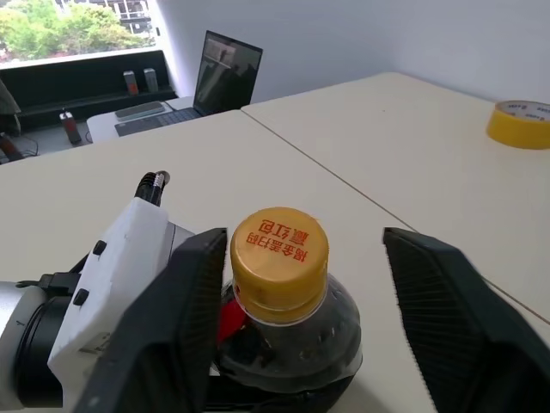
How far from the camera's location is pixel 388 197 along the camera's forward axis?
36.5 centimetres

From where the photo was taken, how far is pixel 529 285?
0.863 feet

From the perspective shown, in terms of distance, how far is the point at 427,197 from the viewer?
362 mm

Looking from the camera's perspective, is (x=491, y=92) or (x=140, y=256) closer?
(x=140, y=256)

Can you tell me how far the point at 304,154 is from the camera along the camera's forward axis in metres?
0.451

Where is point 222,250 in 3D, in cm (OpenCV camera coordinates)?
(-1.5, 1.3, 10.3)

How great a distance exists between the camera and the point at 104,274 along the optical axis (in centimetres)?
10.4

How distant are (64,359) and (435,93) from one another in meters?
0.667

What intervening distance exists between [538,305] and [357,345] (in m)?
0.203

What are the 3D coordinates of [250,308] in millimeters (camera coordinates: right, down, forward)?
(-6, 31, 104)

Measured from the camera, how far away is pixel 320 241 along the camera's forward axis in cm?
9.9

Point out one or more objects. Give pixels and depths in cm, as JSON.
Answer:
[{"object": "bottle", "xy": [289, 331], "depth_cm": 11.0}]

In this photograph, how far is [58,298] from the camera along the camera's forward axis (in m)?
0.154

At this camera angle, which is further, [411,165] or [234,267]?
[411,165]

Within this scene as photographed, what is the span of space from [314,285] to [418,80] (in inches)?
27.04

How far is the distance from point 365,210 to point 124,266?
285 mm

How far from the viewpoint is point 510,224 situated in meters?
0.321

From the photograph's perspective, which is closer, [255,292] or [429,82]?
[255,292]
